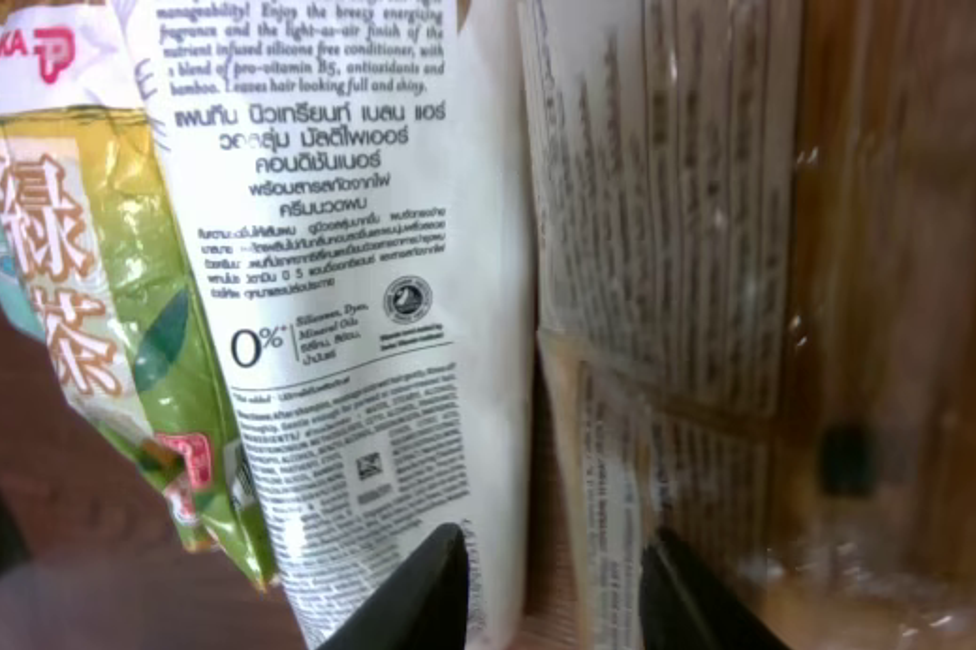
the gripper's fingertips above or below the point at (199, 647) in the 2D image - Above.
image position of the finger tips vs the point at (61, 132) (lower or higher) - Lower.
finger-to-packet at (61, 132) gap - 11.0 cm.
